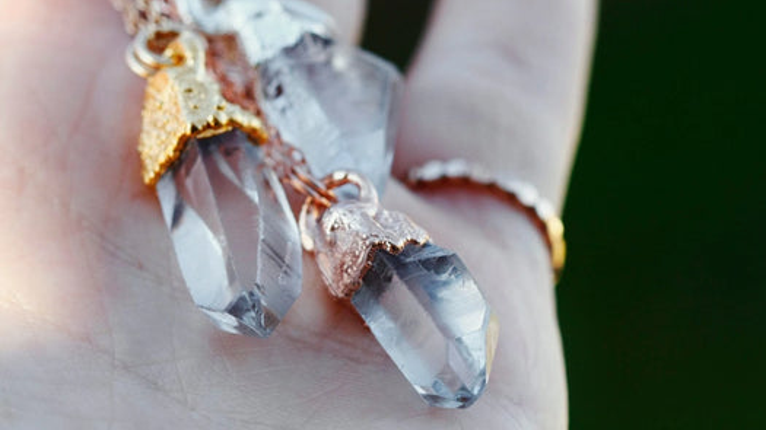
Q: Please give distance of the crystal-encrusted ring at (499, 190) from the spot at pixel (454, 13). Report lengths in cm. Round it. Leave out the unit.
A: 3
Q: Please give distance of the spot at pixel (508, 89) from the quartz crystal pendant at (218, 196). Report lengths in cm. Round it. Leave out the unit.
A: 5
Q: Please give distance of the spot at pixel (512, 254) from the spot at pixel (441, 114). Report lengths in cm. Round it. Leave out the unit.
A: 2
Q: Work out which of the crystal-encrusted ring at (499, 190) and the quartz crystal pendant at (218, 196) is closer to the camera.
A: quartz crystal pendant
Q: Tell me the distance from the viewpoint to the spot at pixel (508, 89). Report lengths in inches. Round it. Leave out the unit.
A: 8
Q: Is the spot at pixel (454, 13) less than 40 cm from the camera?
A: Yes.
